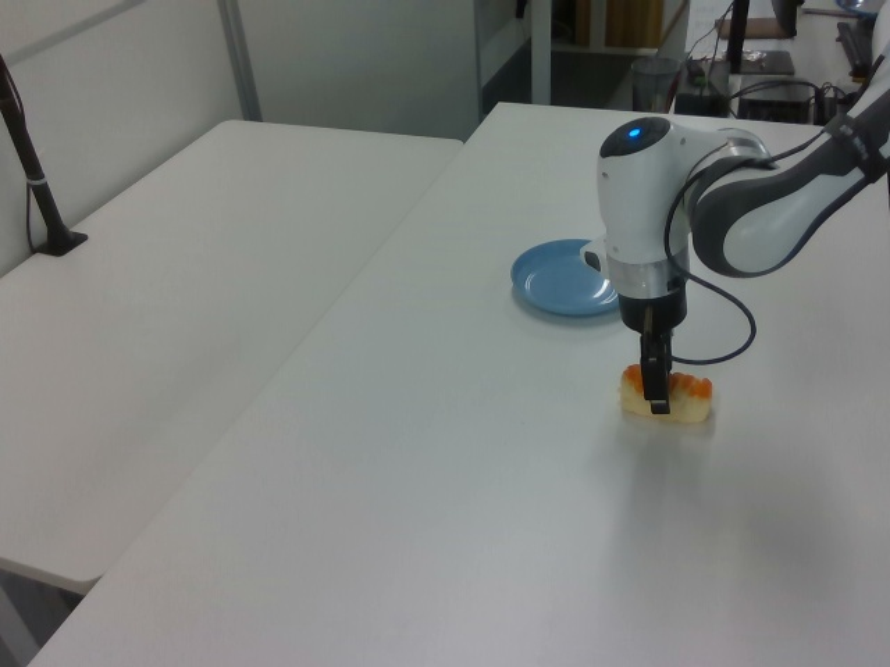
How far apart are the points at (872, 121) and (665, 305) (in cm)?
28.0
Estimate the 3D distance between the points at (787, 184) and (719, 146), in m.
0.10
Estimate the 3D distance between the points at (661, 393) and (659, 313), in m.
0.10
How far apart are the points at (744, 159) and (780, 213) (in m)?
0.08
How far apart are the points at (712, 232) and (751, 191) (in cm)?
4.9
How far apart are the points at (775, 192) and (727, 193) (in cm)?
4.1
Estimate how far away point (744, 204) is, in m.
0.76
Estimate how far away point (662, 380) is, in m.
0.95
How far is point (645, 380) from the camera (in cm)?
95.2
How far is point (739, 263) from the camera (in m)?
0.78
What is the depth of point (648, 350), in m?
0.96
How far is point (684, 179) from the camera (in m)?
0.85
